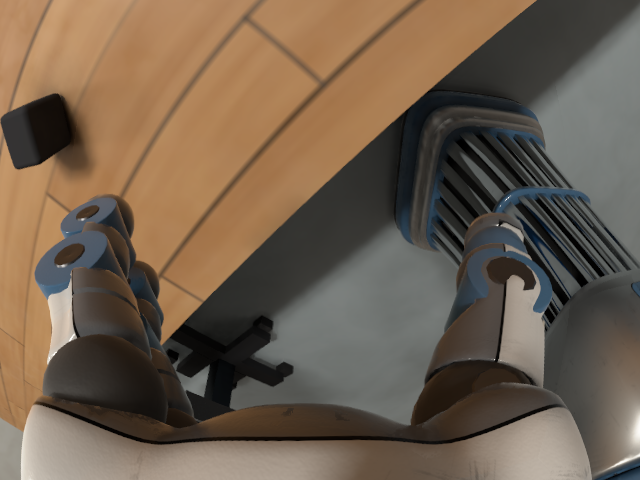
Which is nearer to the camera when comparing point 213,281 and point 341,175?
point 213,281

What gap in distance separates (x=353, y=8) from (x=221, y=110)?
10.8cm

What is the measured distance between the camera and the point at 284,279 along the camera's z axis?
4.383ft

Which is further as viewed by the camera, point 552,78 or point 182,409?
point 552,78

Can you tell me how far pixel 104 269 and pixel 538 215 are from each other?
2.137 ft

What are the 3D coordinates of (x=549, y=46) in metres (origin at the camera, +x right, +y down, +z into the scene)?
(0.800, -0.675, 0.777)

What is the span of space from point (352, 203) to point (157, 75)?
3.231 feet

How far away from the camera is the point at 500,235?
94 mm

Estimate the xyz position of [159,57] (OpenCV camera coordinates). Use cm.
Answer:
(-10.6, -12.0, 17.0)

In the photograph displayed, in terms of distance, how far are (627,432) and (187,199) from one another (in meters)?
0.524

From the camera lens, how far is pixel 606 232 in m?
0.465

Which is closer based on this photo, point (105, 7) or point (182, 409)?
point (182, 409)

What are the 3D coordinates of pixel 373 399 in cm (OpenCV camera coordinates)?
(37.5, 111.7, 204.6)

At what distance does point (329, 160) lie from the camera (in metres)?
0.222

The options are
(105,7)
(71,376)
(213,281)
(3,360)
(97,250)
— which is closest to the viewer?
(71,376)

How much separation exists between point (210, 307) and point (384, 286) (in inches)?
31.69

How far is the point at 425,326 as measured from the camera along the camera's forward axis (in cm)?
157.5

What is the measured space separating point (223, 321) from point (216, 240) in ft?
4.420

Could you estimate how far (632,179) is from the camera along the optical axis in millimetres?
1077

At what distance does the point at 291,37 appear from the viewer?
0.171 meters

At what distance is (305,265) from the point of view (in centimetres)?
129.5

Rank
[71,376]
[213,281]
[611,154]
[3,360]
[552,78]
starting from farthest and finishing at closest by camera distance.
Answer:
1. [611,154]
2. [552,78]
3. [3,360]
4. [213,281]
5. [71,376]

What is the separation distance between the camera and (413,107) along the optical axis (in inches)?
33.70
